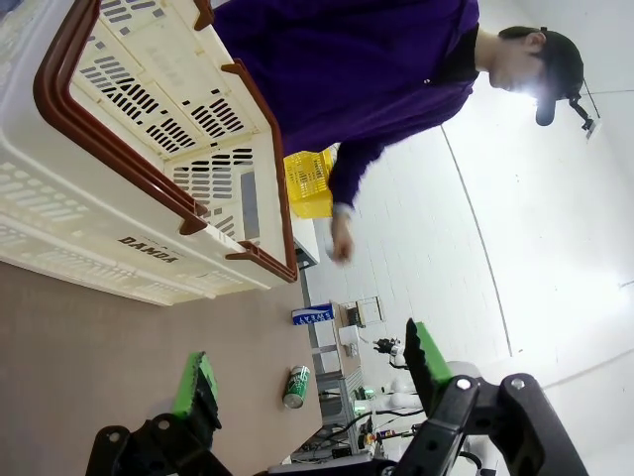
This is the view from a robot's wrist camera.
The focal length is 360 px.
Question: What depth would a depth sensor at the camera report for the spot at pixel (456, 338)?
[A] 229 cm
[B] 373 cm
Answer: [B] 373 cm

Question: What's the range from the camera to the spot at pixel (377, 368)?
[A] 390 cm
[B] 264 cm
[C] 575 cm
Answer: [A] 390 cm

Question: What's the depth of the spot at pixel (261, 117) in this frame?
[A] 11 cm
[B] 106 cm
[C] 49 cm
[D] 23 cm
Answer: [C] 49 cm

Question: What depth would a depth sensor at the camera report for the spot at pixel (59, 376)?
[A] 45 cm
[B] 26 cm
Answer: [B] 26 cm

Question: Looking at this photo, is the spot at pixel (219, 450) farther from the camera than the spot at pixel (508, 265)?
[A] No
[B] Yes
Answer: [A] No

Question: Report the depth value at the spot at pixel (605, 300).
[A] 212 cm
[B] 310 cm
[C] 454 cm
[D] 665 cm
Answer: [B] 310 cm

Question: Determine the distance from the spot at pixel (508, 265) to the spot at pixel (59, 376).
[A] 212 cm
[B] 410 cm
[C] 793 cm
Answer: [B] 410 cm

